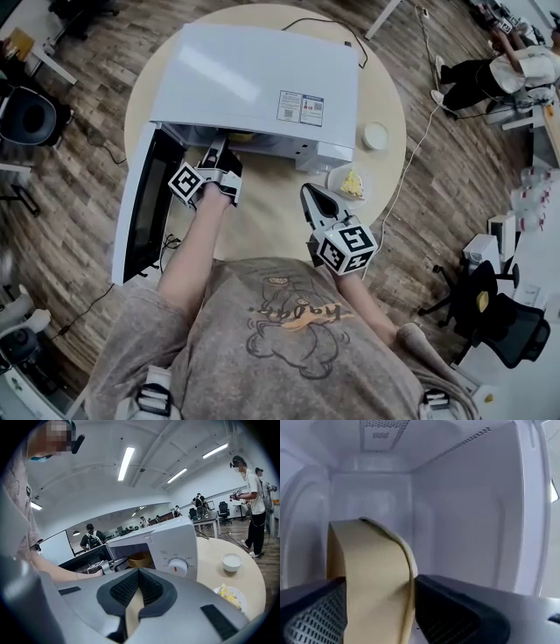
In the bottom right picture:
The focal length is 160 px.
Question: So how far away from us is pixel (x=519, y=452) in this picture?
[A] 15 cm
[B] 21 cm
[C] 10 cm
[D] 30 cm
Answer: [C] 10 cm

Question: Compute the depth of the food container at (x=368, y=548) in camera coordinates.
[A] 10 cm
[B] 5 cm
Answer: [A] 10 cm

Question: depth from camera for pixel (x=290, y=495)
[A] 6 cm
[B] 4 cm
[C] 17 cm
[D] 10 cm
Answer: [D] 10 cm

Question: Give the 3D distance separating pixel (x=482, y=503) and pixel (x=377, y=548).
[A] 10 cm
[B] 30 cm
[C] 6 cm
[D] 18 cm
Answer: [A] 10 cm

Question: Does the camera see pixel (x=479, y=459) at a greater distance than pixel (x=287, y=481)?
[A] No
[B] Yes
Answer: [B] Yes

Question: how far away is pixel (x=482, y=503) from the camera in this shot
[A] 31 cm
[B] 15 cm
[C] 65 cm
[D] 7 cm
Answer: [B] 15 cm

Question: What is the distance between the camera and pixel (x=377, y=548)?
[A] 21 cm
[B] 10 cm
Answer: [B] 10 cm

